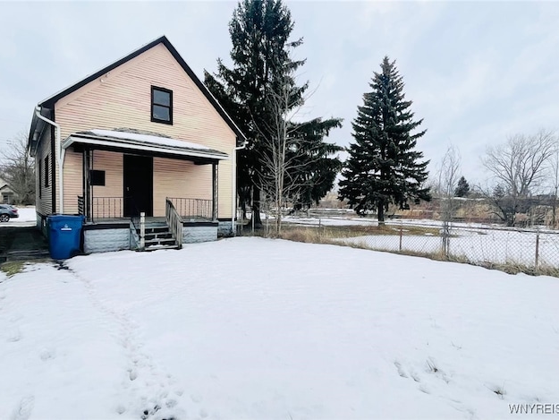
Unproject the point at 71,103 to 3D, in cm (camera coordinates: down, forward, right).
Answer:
(-368, 971, -717)

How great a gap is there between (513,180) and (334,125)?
102ft

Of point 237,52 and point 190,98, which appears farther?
point 237,52

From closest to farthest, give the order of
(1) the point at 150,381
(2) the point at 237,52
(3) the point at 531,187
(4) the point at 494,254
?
(1) the point at 150,381, (4) the point at 494,254, (2) the point at 237,52, (3) the point at 531,187

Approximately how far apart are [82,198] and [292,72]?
493 inches

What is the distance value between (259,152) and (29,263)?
11249mm

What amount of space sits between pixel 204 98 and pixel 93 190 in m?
6.17

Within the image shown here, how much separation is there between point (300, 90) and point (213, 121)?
5665 mm

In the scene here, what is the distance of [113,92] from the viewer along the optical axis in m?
10.6

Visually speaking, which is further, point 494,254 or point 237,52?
point 237,52

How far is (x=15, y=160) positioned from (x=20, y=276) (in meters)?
51.5

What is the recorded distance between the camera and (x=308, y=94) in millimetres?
15516

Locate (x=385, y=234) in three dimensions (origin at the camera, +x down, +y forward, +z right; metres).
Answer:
(1.51, 17.72, 6.61)

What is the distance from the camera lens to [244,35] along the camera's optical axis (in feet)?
55.2

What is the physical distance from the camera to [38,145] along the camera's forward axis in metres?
14.2

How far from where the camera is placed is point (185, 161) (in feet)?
41.1

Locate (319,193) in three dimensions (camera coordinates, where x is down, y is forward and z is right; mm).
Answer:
(-984, 17278, 2458)

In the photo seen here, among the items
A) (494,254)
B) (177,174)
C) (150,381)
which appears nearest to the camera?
(150,381)

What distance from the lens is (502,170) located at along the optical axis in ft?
117

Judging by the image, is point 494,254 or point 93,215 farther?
point 93,215

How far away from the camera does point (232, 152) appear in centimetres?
1383

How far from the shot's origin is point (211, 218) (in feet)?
39.8

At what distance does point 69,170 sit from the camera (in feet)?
31.8
